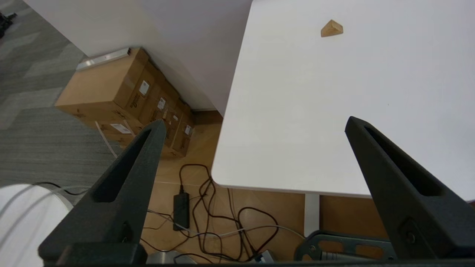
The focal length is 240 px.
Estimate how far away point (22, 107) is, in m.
2.638
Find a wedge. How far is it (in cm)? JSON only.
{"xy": [331, 29], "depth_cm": 53.4}
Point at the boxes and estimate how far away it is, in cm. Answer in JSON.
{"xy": [122, 96], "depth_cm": 100.5}
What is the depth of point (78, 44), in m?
1.154
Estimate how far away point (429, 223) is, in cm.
6.9
